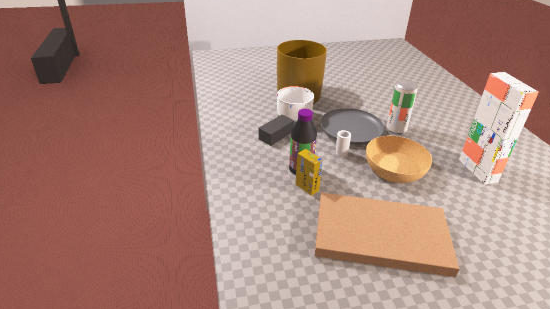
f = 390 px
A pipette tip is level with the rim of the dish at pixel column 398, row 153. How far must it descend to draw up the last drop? Approximately 1.4 inches
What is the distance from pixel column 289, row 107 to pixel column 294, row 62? Approximately 5.3 inches
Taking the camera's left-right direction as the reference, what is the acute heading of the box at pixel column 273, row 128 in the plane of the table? Approximately 48°
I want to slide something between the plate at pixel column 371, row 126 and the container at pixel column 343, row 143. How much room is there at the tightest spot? Approximately 0.5 inches
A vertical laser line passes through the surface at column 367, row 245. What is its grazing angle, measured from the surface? Approximately 90°
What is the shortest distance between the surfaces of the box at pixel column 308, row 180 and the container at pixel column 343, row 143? Approximately 4.9 inches
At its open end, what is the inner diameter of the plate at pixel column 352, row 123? Approximately 6.3 inches
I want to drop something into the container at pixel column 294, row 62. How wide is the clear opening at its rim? Approximately 5.3 inches
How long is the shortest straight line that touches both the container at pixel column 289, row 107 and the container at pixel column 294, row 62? Approximately 0.6 inches
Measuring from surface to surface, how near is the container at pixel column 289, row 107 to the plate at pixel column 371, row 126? Approximately 1.2 inches
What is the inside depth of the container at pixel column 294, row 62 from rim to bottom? Approximately 5.5 inches
